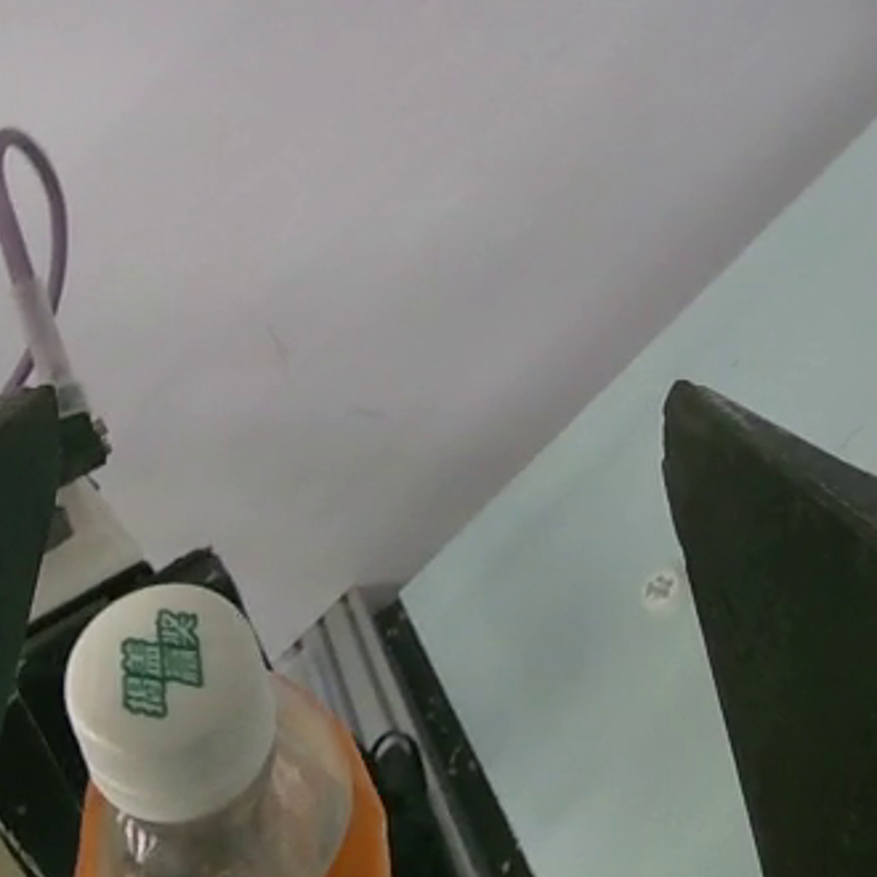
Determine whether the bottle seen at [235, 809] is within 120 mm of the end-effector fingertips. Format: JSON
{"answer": true}
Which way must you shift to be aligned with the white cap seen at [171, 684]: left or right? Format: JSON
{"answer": "left"}
